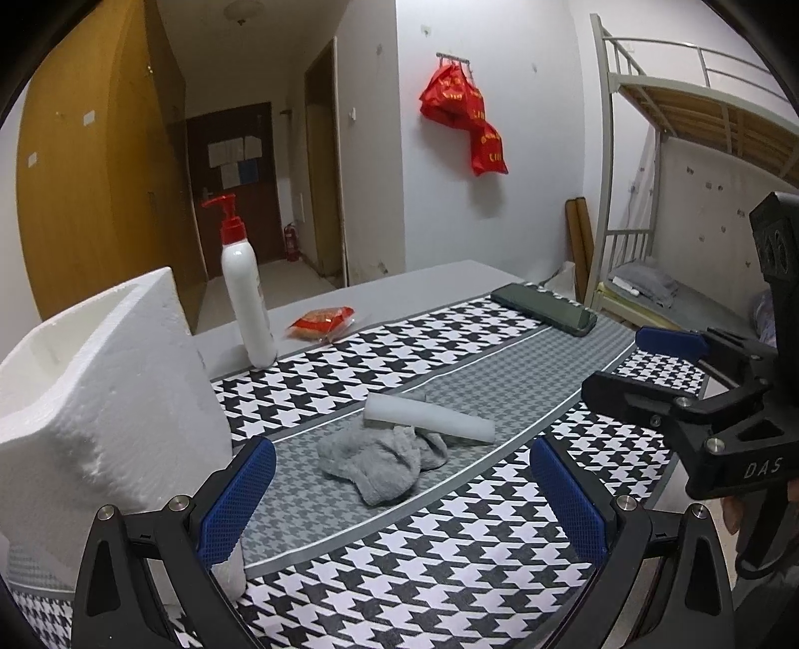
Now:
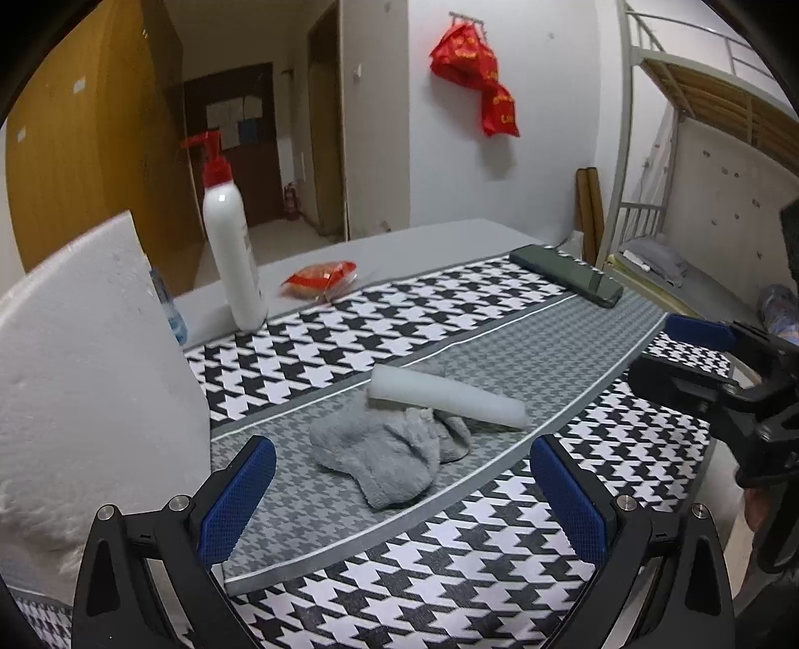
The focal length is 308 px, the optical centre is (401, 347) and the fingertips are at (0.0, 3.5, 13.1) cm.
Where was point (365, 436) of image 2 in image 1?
[361, 449]
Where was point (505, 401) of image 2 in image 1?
[477, 421]
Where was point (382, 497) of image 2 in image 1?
[374, 494]
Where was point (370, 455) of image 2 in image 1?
[365, 463]
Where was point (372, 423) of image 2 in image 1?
[367, 438]
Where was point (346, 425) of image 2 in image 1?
[346, 440]
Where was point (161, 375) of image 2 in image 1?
[197, 399]
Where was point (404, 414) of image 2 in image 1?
[392, 431]
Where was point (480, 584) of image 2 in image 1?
[455, 565]
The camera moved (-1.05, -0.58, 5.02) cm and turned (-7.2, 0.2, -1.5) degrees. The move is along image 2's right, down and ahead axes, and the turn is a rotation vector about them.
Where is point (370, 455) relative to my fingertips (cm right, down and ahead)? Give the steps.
Same point in image 1: (365, 463)
Lens distortion: too large to triangulate
Depth ≈ 17.0 cm
Right of the camera ≈ -1.8 cm
Down from the camera ≈ 6.2 cm
From the fingertips = (right, down, depth) − fingertips = (-1.8, 6.2, 17.0) − (0.0, 3.5, 13.1) = (-1.8, 2.7, 3.9) cm
Would closing now pinch that exact spot? no
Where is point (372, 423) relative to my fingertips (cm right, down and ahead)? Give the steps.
Same point in image 1: (367, 438)
Lens distortion: too large to triangulate
Depth ≈ 18.1 cm
Right of the camera = (x − centre x) × depth ÷ focal length = (372 − 401) × 18.1 ÷ 308 = -1.7 cm
Down from the camera = (y − centre y) × depth ÷ focal length = (423 − 347) × 18.1 ÷ 308 = 4.5 cm
From the fingertips = (right, down, depth) − fingertips = (-1.7, 4.5, 18.1) − (0.0, 3.5, 13.1) = (-1.7, 1.0, 5.0) cm
Would closing now pinch that exact spot? no
